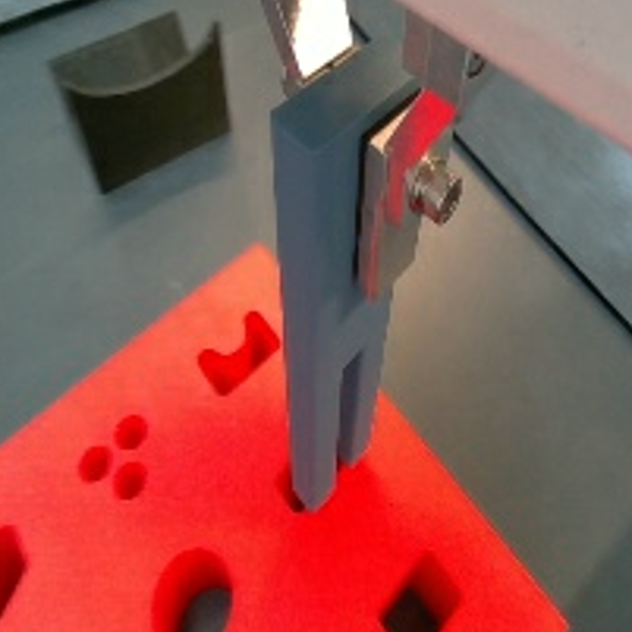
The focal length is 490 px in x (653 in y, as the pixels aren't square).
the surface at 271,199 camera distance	40.5 cm
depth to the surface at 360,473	24.4 cm
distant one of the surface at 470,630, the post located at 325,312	the surface at 470,630
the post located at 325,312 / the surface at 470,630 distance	13.5 cm
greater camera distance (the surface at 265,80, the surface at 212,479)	the surface at 265,80
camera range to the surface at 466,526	23.1 cm
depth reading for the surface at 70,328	34.5 cm
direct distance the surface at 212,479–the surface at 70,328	16.7 cm
